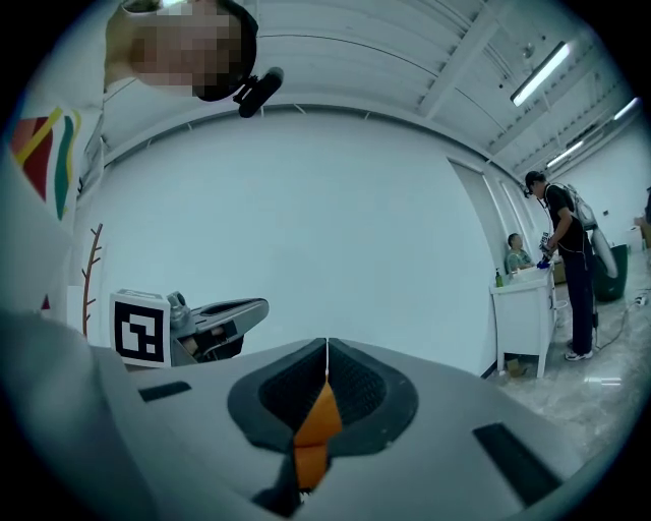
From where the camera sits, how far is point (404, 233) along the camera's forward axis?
927 mm

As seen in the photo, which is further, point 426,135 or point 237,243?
point 426,135

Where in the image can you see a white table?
[524, 315]

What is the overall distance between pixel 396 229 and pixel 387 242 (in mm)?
128

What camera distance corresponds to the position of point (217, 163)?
2.744 ft

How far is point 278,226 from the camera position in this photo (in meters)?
0.786

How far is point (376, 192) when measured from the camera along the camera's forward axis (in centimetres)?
97.3

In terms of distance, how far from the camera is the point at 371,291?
0.789 m

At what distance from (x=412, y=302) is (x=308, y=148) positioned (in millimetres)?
1264

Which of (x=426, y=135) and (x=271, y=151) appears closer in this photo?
(x=271, y=151)

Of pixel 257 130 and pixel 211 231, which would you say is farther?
pixel 257 130

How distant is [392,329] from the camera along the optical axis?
0.758 metres

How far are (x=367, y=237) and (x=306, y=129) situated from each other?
1054 mm

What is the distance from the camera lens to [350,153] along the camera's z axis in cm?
104.3

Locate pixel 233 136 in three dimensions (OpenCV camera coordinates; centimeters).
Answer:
(-74.8, -99.0, 92.4)

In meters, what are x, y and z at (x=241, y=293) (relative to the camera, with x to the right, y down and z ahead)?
(-0.403, 0.159, 0.667)

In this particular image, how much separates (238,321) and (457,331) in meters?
1.296

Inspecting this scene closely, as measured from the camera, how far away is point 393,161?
1.112 metres
